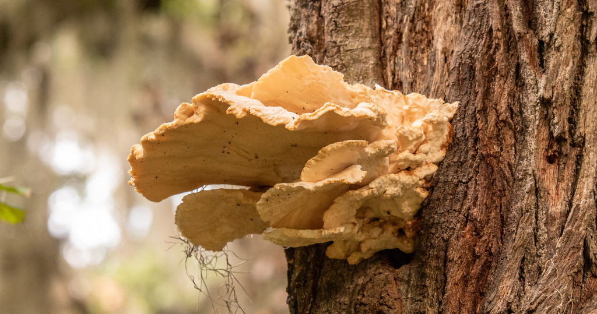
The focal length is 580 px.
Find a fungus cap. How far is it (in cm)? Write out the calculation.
Location: (298, 161)
Edge pixels: (130, 163), (441, 158)
Apparent span = √((441 - 130)² + (163 - 158)²) = 311 px
Actual span ≈ 27.0 cm
Distance = focal length × actual span / apparent span = 580 × 27.0 / 311 = 50.4 cm
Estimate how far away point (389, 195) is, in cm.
50.8
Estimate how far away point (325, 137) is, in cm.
48.2
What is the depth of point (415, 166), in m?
0.531
